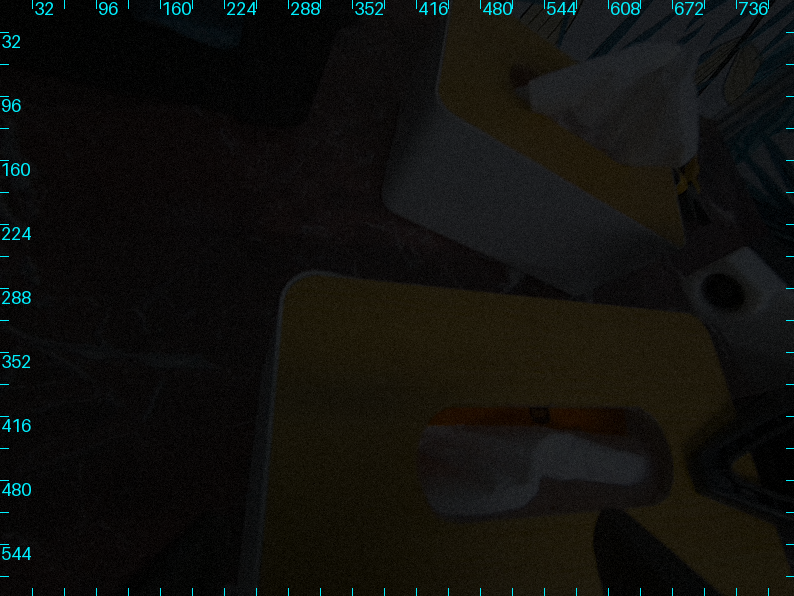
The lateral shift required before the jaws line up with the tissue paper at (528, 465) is 4.4cm to the right.
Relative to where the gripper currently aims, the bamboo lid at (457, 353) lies 1.8cm to the right and 0.6cm up.
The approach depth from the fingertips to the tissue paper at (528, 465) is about 4.2cm.
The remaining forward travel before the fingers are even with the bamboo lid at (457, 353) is 6.4cm.
